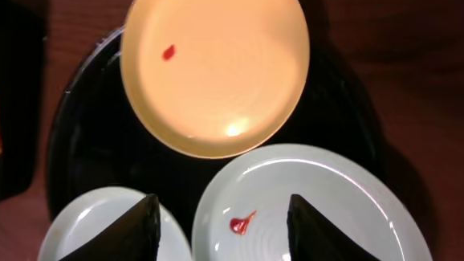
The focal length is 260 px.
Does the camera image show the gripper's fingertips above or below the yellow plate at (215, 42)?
In the camera image, the gripper's fingertips are below the yellow plate at (215, 42).
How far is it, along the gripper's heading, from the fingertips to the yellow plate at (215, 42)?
About 18.6 centimeters, forward only.
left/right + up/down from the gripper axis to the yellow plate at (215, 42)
It's 0.6 centimeters to the left and 3.7 centimeters up.
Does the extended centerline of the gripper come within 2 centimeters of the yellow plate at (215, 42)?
no
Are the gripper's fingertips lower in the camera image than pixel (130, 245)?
No.
